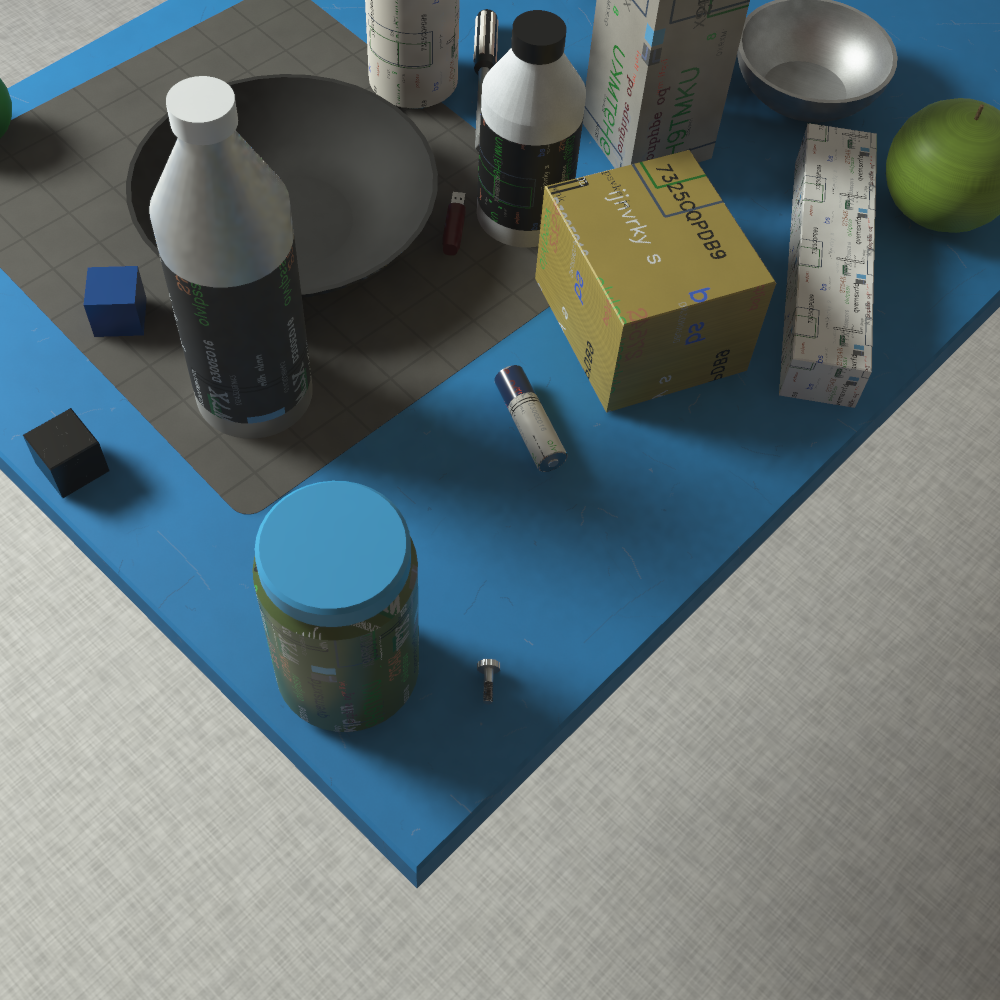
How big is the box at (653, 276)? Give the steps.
Actual size: about 13.2 cm
Edges: (621, 167), (687, 387)
Size in the image = sqrt((687 - 621)^2 + (387 - 167)^2) = 230 px
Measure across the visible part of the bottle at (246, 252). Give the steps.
Actual size: about 6.5 cm
Edges: (164, 272), (294, 241)
Size in the image = sqrt((294 - 164)^2 + (272 - 241)^2) = 134 px
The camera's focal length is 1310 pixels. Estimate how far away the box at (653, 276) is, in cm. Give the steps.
Distance = focal length * actual size / size in the image = 1310 * 13.2 / 230 = 75.2 cm
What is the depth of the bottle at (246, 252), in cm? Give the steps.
Distance = focal length * actual size / size in the image = 1310 * 6.5 / 134 = 63.5 cm
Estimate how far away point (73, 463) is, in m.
0.70
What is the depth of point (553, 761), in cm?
162.4
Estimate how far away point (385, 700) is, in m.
0.63
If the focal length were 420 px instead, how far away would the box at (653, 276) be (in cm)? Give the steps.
Distance = focal length * actual size / size in the image = 420 * 13.2 / 230 = 24.1 cm
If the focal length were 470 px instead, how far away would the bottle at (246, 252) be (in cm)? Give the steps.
Distance = focal length * actual size / size in the image = 470 * 6.5 / 134 = 22.8 cm
